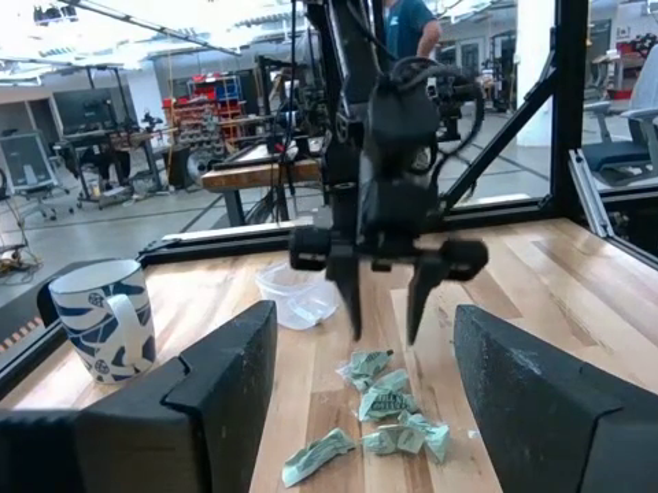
| the packets located at (380, 403) from gripper fingertips | 26.4cm |
